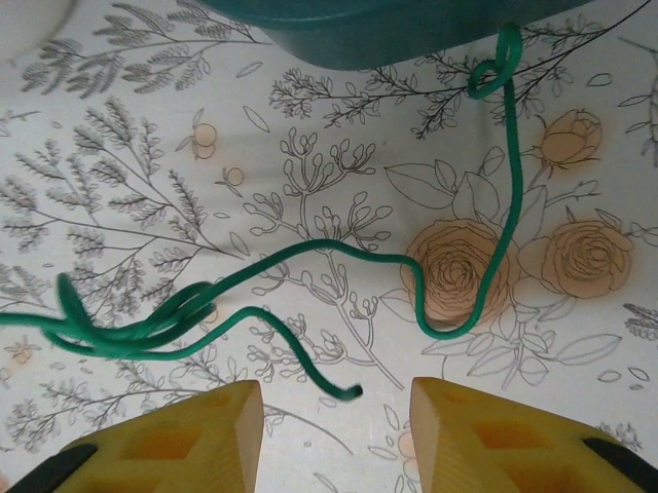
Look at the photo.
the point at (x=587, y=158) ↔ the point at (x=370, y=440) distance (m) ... 0.12
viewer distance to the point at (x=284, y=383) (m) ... 0.16
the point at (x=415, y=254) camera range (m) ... 0.14
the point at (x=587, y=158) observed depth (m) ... 0.13
